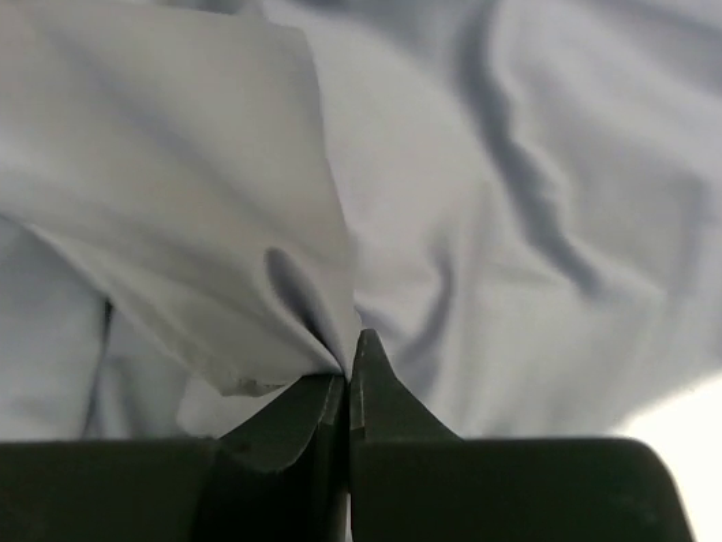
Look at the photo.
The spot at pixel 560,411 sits 31.0 centimeters from the camera.
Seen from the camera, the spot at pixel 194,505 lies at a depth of 3.2 centimeters.
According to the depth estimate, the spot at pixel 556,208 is 30.0 centimeters from the camera.
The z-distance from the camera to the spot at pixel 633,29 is 29.5 centimeters.
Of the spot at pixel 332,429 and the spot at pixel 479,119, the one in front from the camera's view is the spot at pixel 332,429.
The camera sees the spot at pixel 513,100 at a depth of 29.2 centimeters.
